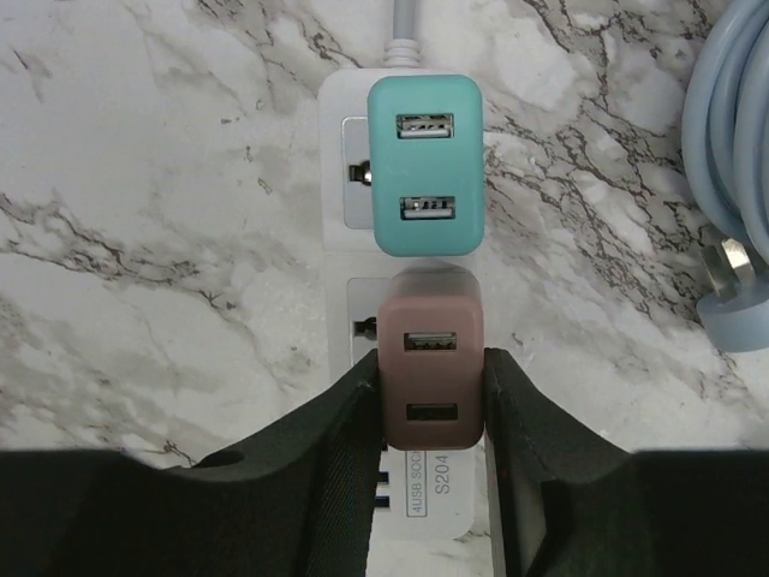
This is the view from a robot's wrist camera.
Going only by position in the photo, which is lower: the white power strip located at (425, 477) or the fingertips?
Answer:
The white power strip located at (425, 477).
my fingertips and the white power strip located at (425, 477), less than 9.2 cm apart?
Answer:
Yes.
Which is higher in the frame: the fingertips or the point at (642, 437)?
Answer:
The fingertips.
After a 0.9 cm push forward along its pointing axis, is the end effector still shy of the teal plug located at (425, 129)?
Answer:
Yes.
